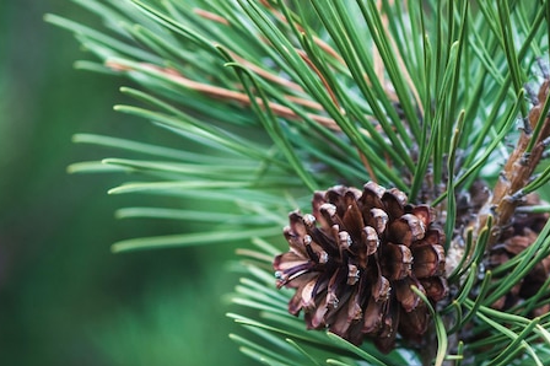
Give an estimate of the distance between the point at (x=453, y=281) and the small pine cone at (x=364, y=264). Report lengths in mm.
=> 26
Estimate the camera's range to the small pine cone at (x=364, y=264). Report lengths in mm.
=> 369
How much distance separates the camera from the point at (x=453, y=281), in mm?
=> 376
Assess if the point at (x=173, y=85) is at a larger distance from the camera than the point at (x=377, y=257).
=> yep
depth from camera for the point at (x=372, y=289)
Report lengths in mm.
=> 368
